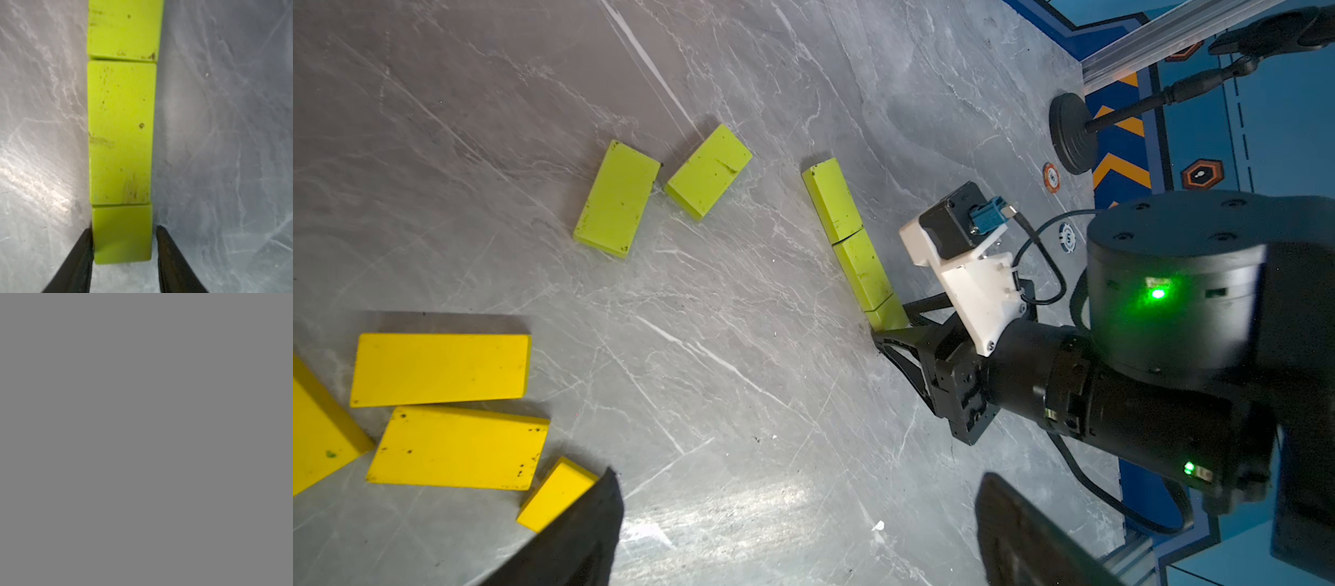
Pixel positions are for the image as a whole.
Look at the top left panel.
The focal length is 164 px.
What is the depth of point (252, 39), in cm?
8.5
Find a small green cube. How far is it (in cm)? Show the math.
Location: (121, 236)
Edges: (93, 235), (152, 232)
Apparent size = sqrt((152 - 93)^2 + (235 - 232)^2) = 59 px
Physical size: about 3.0 cm
Distance from the camera = focal length * physical size / apparent size = 164 * 3.0 / 59 = 8.3 cm
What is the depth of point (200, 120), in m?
0.090
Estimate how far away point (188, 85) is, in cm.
8.7
